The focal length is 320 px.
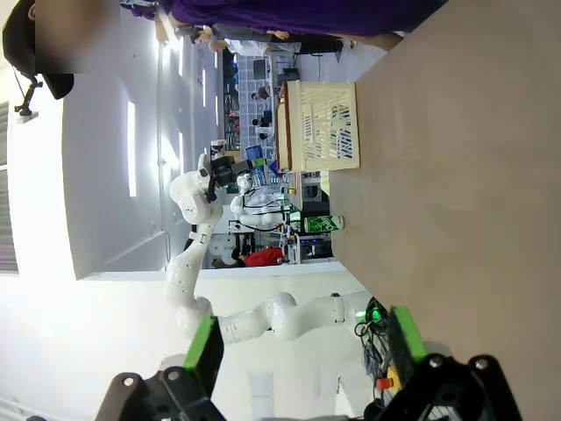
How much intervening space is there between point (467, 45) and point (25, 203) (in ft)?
8.70

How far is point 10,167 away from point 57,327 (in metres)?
1.34

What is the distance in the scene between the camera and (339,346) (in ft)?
4.95

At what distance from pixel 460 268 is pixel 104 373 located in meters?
1.88

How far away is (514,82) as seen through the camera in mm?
275

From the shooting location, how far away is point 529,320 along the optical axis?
277 millimetres

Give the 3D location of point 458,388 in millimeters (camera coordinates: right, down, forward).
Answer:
(60, 55, 82)

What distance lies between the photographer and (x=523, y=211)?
0.970 feet

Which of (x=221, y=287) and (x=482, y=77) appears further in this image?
(x=221, y=287)

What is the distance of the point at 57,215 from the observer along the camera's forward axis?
1912 mm

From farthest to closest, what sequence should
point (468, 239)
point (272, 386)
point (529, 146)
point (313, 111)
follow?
1. point (272, 386)
2. point (313, 111)
3. point (468, 239)
4. point (529, 146)

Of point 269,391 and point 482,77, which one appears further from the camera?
point 269,391

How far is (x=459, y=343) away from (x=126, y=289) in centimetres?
156.3

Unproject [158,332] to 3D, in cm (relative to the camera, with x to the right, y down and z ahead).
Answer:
(-61.2, 59.2, 154.0)

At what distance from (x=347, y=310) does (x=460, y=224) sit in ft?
2.26

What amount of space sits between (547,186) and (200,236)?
965 millimetres

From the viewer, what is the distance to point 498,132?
1.081 ft

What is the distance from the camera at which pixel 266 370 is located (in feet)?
4.92

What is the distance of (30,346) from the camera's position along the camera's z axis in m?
1.55

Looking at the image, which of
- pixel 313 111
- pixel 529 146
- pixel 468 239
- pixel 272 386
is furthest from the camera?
pixel 272 386

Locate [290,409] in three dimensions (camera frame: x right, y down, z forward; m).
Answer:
(0.087, 1.015, 1.515)

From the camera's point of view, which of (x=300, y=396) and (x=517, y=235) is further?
(x=300, y=396)

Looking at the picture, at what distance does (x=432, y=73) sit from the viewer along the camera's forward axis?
480mm
